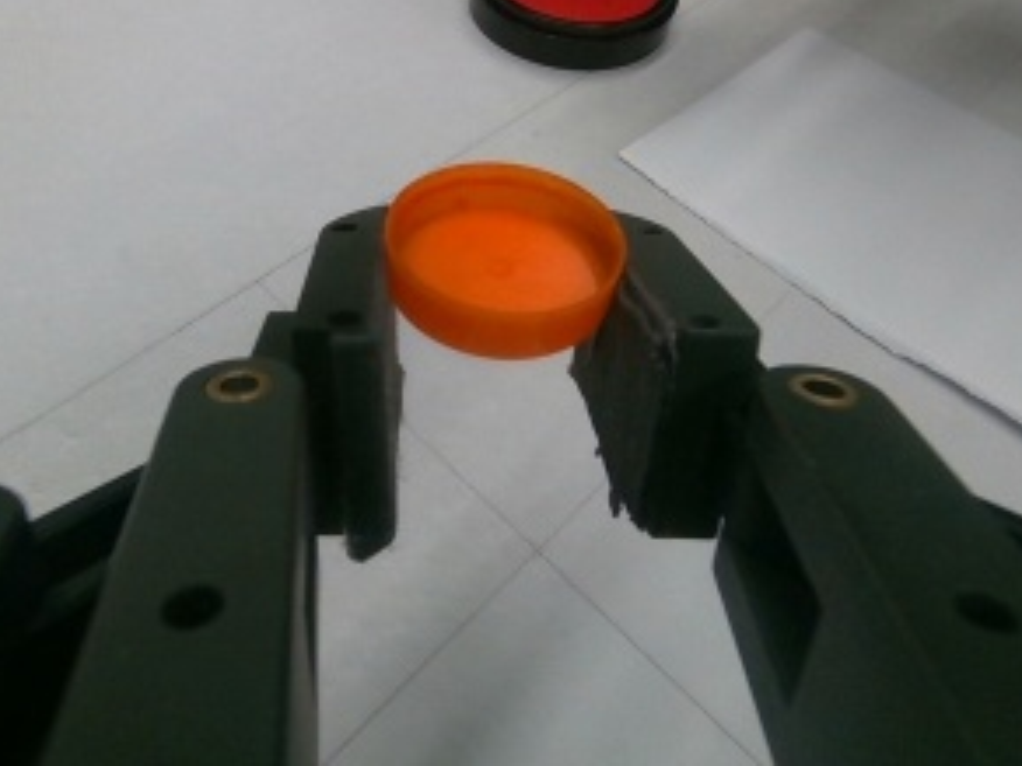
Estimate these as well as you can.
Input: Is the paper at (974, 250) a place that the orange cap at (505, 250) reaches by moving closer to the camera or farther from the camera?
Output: Farther.
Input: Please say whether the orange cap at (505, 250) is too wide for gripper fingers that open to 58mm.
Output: No.
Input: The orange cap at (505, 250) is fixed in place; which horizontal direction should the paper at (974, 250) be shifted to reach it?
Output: Left.
